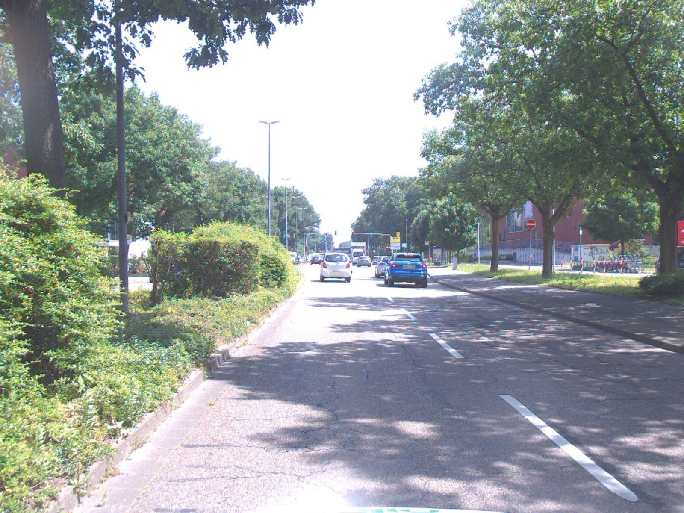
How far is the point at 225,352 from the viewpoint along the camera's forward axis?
9770 mm

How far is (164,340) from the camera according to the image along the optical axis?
8053 millimetres

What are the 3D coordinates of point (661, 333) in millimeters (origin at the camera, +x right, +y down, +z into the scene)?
(5678, 1299, 12201)

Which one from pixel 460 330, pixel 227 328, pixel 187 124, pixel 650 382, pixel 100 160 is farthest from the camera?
pixel 187 124

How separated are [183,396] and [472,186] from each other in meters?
37.1

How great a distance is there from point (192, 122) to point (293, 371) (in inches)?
2127

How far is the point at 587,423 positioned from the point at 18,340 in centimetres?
481

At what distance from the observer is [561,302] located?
19.3 meters

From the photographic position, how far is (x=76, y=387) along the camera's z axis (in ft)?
18.6

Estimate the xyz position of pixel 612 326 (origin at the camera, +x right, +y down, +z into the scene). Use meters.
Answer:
(5.40, 1.34, 13.75)

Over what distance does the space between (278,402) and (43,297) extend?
2620mm

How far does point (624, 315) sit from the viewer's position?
49.6ft

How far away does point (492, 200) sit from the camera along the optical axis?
127 ft

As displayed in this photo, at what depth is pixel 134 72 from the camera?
11.0 m

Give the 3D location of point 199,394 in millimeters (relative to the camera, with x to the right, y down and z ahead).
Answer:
(-1518, 1407, 7399)

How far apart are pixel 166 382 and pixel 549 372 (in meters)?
4.94

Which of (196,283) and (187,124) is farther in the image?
(187,124)

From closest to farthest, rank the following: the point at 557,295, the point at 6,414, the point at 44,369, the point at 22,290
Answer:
the point at 6,414
the point at 22,290
the point at 44,369
the point at 557,295

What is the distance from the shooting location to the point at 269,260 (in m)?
23.2

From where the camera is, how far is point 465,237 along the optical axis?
77.1m

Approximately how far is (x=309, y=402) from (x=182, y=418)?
1.35 meters

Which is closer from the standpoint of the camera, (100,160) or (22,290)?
(22,290)

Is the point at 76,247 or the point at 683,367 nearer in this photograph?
the point at 76,247
